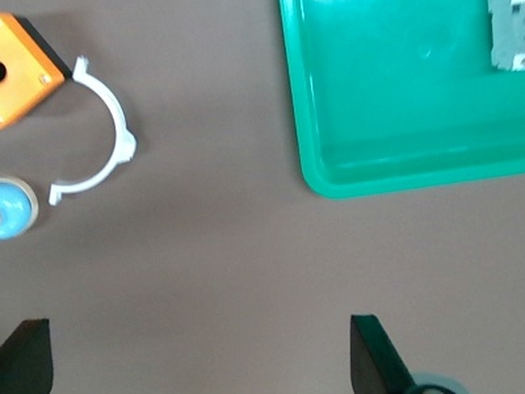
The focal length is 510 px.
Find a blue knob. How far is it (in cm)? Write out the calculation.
Pixel: (4, 205)
Endpoints: (3, 177), (3, 239)
Size in the image = 239 − 177 = 62 px
Physical size ≈ 6.2 cm
Distance from the camera = focal length × physical size ÷ size in the image = 510 × 6.2 ÷ 62 = 51.0 cm
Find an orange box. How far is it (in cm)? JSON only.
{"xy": [4, 67], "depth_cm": 45.6}
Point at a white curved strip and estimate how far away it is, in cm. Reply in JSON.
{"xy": [124, 139], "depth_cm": 50.6}
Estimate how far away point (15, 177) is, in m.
0.529
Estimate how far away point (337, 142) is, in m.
0.520
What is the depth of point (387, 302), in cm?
55.7
